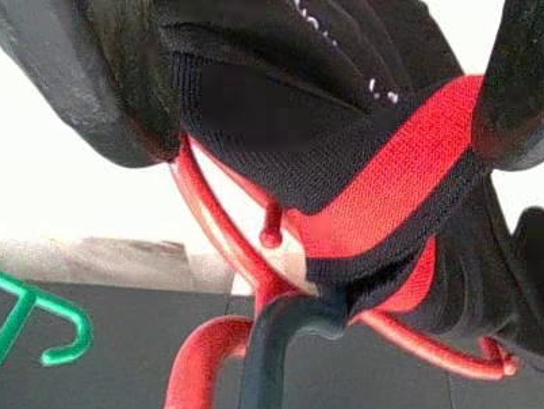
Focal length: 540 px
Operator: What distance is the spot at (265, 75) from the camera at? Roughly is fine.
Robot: 14 centimetres or so.
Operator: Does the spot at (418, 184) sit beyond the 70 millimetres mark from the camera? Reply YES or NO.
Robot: YES
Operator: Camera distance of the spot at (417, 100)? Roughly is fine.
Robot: Roughly 11 centimetres.
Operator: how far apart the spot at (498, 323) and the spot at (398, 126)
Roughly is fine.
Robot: The distance is about 14 centimetres.
